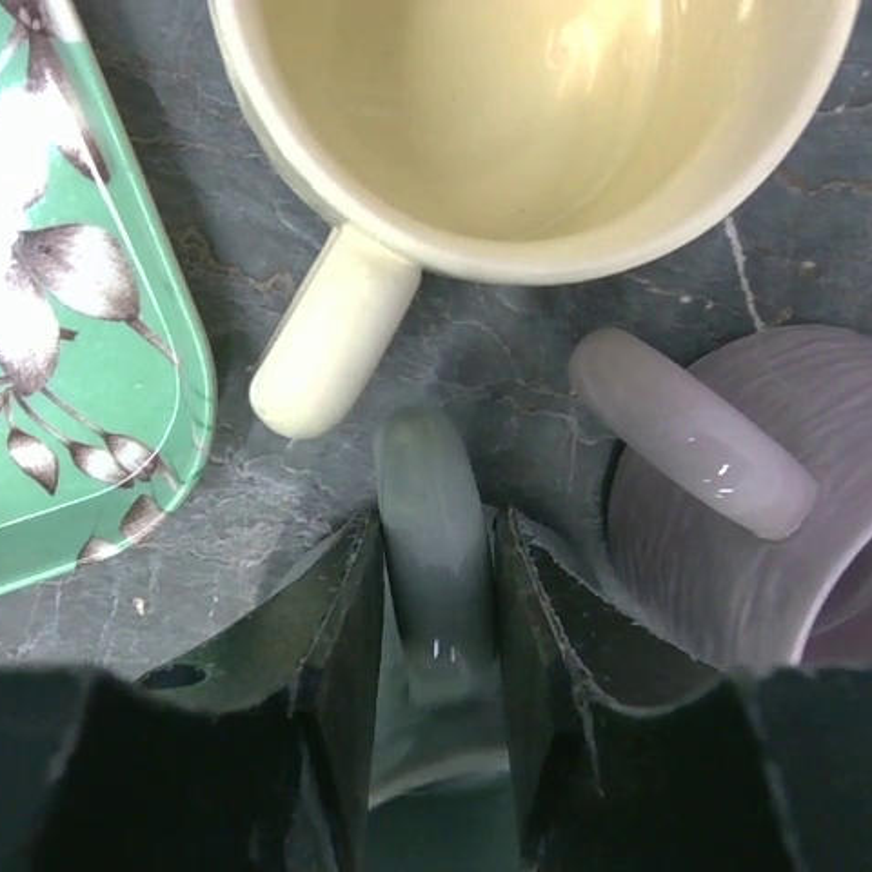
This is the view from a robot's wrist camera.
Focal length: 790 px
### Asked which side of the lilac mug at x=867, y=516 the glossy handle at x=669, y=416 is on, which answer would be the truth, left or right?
Left

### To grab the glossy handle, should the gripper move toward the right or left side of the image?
Right

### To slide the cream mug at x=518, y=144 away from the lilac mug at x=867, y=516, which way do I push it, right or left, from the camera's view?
Left

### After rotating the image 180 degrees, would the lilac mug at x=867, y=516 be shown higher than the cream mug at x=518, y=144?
Yes

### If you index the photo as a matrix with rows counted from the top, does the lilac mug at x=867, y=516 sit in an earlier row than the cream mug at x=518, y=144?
No

